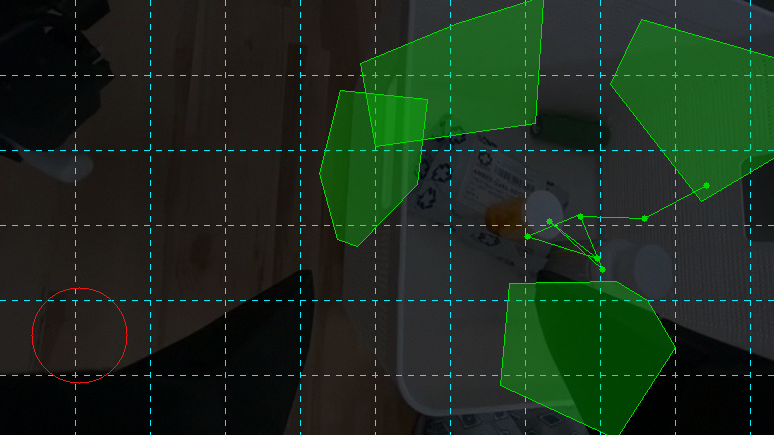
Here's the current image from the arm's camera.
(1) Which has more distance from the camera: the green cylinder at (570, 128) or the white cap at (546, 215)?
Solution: the green cylinder
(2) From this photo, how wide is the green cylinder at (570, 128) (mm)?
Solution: 39 millimetres
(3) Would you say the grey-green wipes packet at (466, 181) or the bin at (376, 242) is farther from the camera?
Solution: the grey-green wipes packet
